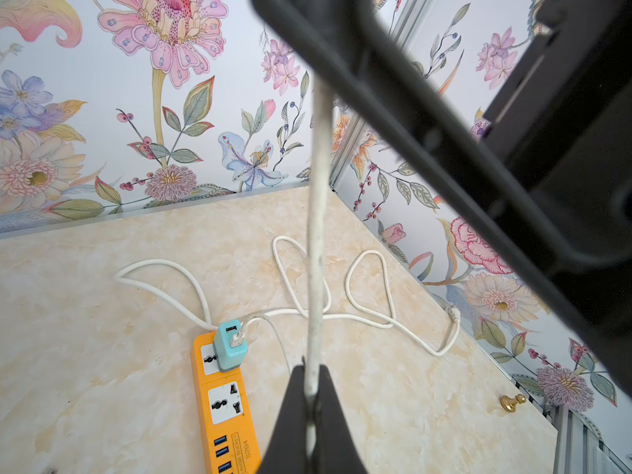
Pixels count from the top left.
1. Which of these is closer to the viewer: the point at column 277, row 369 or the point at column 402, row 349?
the point at column 277, row 369
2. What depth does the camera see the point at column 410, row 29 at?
approx. 0.590 metres
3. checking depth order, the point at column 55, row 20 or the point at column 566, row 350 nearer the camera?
the point at column 55, row 20
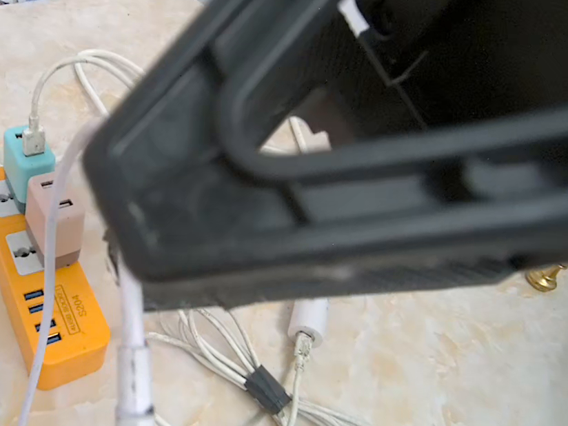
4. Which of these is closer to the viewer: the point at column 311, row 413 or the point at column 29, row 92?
the point at column 311, row 413
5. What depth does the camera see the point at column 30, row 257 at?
approx. 0.274 metres
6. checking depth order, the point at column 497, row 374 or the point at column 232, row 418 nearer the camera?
the point at column 232, row 418
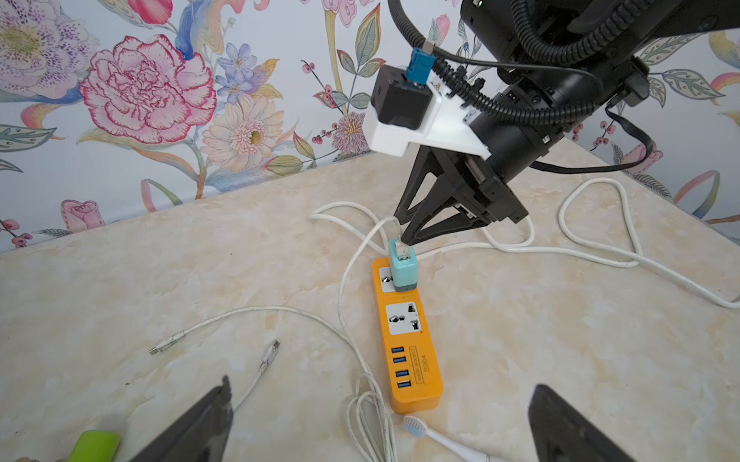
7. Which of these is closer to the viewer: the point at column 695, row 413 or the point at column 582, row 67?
the point at column 582, row 67
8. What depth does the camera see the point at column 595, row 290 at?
approx. 0.377 metres
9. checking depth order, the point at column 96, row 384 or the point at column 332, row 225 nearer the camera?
the point at column 96, row 384
